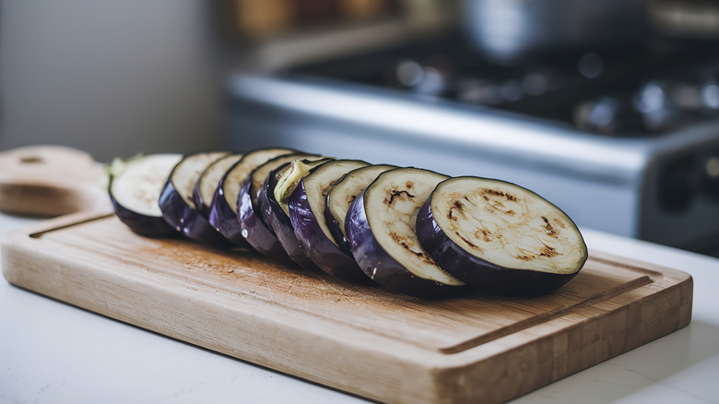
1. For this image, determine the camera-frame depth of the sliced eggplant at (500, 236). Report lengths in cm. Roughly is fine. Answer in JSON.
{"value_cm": 67}
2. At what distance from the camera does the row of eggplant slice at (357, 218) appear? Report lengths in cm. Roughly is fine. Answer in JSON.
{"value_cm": 66}
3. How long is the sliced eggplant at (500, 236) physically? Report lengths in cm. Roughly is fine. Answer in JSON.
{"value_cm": 9}
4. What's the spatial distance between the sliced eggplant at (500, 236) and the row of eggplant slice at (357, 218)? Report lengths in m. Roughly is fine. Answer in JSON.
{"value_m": 0.07}
